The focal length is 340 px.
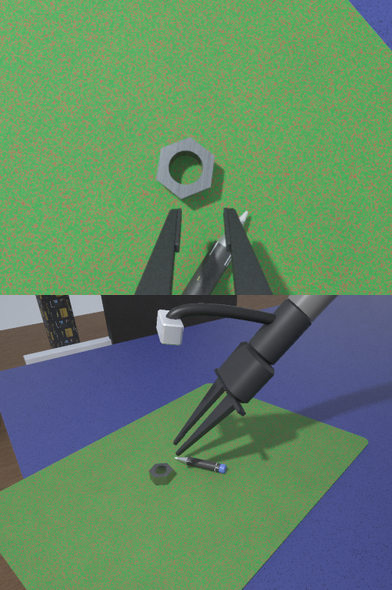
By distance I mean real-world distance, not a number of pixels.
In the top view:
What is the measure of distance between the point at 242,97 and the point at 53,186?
133 millimetres

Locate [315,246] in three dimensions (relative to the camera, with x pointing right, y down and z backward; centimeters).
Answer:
(7.4, 6.2, -21.0)

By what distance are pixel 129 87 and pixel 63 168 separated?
6.7 cm

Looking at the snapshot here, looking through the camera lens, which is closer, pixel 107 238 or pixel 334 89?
pixel 107 238

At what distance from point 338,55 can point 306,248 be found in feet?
0.436

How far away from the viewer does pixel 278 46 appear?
237 millimetres

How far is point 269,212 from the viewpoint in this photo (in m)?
0.214

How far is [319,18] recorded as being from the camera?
24.2 cm

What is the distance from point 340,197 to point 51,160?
185mm

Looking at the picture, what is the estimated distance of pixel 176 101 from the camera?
227 mm

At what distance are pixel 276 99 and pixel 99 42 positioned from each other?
126 mm

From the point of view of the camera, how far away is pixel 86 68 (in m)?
0.229

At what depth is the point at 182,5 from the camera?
0.241m

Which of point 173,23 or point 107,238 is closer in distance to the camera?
point 107,238

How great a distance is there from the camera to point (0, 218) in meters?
0.209

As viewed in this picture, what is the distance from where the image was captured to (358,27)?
24.2 cm

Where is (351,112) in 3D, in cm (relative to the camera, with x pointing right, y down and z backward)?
(10.5, -2.3, -22.9)

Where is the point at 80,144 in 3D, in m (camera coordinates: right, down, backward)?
(-0.073, -0.002, -0.219)

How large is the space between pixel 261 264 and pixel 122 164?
106mm

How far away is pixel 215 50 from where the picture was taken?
23.5 centimetres
